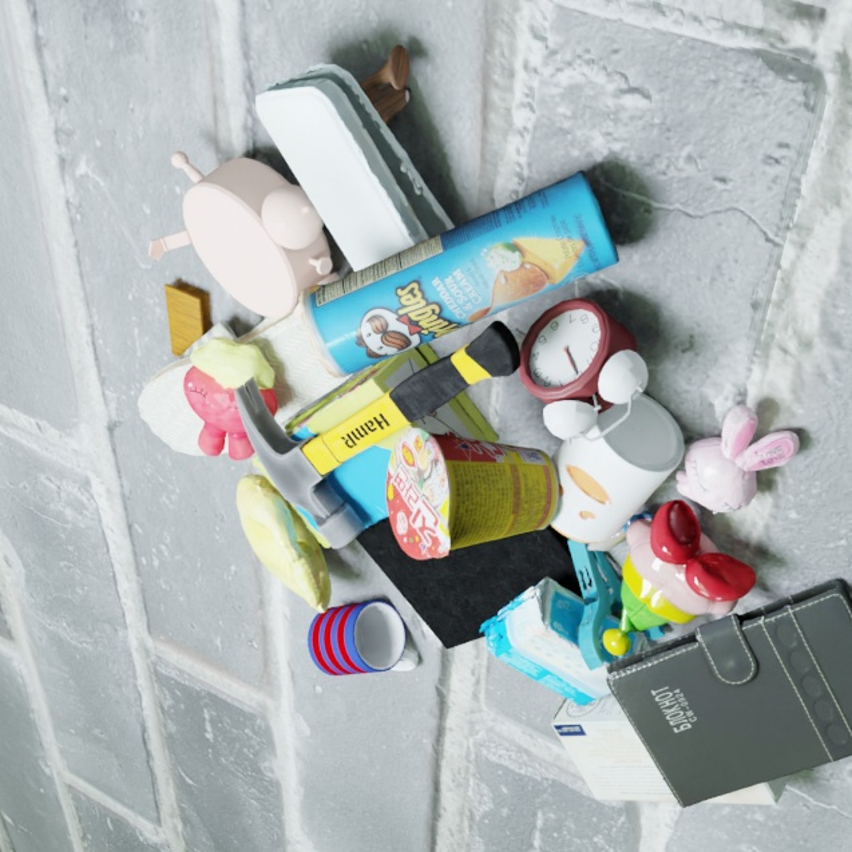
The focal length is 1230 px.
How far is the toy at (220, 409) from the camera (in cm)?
113.1
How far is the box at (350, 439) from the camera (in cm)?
112.8
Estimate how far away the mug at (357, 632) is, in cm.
132.0
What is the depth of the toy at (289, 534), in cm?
124.9
